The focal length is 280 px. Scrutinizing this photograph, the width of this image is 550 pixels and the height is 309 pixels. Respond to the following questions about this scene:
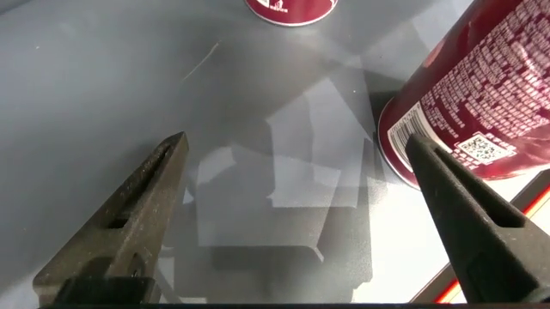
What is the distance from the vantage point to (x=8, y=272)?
0.406 feet

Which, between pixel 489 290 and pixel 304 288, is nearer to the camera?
pixel 489 290

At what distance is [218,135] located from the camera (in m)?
0.148

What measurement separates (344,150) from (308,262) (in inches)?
2.35

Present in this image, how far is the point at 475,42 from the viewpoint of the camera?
0.085m

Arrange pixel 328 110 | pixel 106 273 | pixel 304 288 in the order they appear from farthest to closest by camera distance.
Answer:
pixel 328 110 → pixel 304 288 → pixel 106 273

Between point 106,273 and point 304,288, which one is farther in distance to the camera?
point 304,288

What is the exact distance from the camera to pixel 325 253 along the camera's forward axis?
0.436 feet

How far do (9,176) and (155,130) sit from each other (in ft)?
0.238

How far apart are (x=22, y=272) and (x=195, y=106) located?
0.109m

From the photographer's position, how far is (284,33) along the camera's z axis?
0.556ft

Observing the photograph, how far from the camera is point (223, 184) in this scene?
0.140 metres

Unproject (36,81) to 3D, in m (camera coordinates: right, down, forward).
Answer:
(-0.131, -0.041, 0.152)

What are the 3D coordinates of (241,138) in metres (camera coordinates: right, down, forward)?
(-0.018, -0.010, 0.148)

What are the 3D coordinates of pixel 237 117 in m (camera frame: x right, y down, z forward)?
(-0.020, -0.022, 0.151)

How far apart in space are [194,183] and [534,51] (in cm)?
13.2

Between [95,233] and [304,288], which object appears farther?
[304,288]

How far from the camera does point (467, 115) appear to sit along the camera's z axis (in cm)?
9.5

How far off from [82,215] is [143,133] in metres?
0.049

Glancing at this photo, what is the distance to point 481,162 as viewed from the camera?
104mm

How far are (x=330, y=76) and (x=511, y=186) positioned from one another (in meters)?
0.114

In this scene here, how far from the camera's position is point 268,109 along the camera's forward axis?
0.154 meters

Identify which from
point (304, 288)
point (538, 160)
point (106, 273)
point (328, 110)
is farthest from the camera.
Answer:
point (328, 110)
